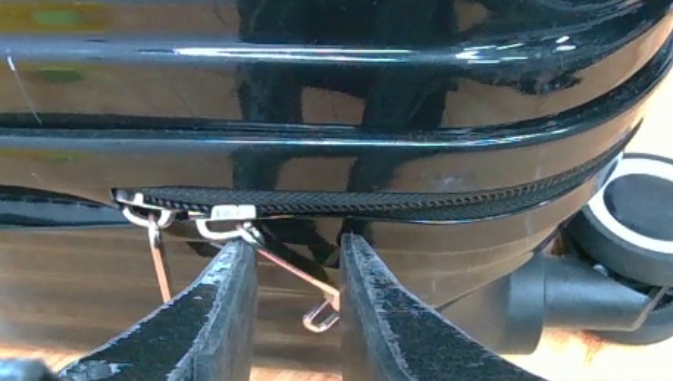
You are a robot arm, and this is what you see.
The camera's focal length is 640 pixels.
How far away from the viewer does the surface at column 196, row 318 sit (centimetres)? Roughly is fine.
9 centimetres
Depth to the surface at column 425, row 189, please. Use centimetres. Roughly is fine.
12 centimetres
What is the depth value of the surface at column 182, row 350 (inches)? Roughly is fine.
3 inches
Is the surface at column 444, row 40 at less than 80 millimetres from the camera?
no
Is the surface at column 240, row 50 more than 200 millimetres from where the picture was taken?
no
